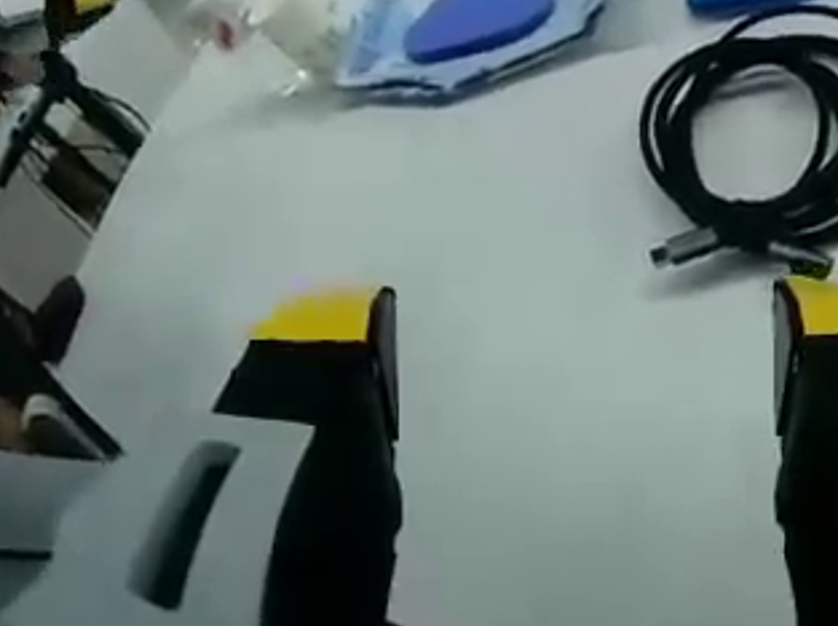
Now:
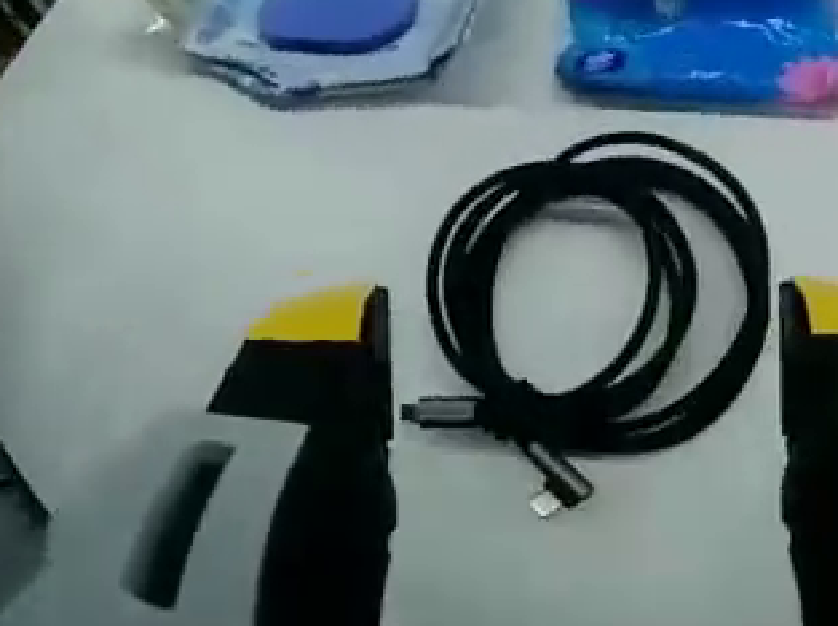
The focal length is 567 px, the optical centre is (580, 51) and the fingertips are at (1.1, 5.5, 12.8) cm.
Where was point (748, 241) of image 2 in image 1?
out of view
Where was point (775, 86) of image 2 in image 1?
out of view
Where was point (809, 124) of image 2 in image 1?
out of view
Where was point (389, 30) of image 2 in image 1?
[536, 15]
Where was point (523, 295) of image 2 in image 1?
[720, 149]
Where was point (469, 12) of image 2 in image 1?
out of view
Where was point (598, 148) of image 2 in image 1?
[754, 24]
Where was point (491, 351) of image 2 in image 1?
[705, 190]
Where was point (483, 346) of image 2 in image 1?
[699, 187]
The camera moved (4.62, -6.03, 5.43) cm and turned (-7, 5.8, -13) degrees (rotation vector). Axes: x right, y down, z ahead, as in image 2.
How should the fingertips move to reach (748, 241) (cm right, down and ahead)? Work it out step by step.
Match in image 1: out of view, so can't triangulate
Depth by eye ≈ 17.6 cm
Right of the camera ≈ 5.6 cm
Down from the camera ≈ 6.4 cm
From the fingertips = (right, down, depth) − fingertips = (5.6, 6.4, 17.6) − (1.1, 5.5, 12.8) = (4.5, 0.9, 4.8) cm
If I closed now, would that point be between the fingertips? no
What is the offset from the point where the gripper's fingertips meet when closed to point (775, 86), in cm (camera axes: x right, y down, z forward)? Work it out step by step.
Match in image 1: out of view, so can't triangulate
Depth by eye ≈ 21.3 cm
Right of the camera ≈ 7.6 cm
Down from the camera ≈ 1.4 cm
From the fingertips = (right, down, depth) − fingertips = (7.6, 1.4, 21.3) − (1.1, 5.5, 12.8) = (6.5, -4.1, 8.5) cm
If I closed now, would that point be between the fingertips? no
